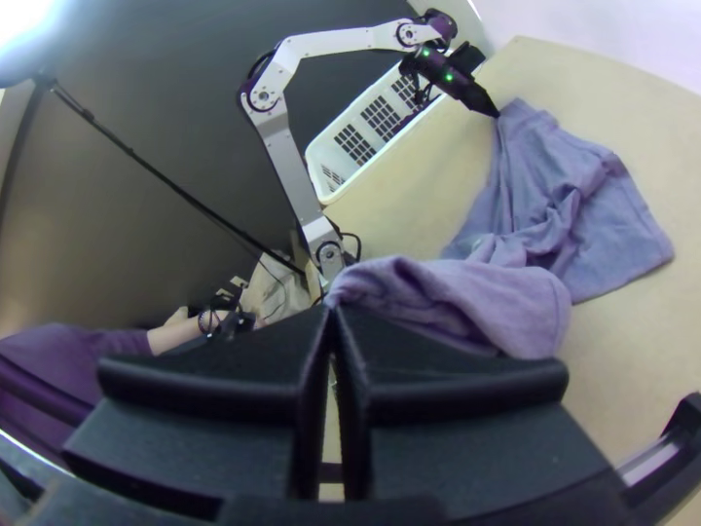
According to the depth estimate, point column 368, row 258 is 62.6 cm from the camera.
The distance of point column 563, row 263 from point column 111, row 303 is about 250.2 cm.
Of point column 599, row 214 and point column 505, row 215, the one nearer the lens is point column 599, row 214.
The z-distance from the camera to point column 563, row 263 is 36.4 cm.
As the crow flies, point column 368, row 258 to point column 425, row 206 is 14.4 cm.
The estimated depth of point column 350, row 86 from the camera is 145.7 cm.
